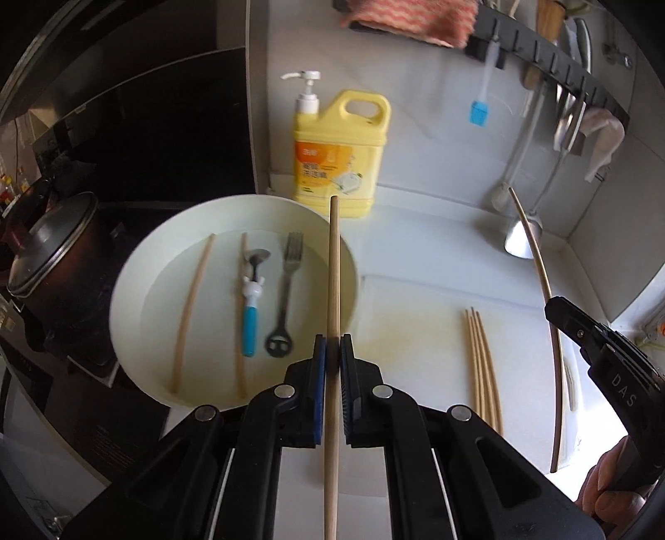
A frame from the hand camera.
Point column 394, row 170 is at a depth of 431 mm.
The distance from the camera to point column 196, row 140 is 334 mm.
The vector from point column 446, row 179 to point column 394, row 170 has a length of 103 mm.
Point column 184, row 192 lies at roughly 416 mm from the camera.
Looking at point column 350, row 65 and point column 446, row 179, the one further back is point column 446, row 179.
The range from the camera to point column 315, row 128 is 307 mm.
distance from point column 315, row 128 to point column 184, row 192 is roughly 288 mm
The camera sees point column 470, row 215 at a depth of 455 mm.
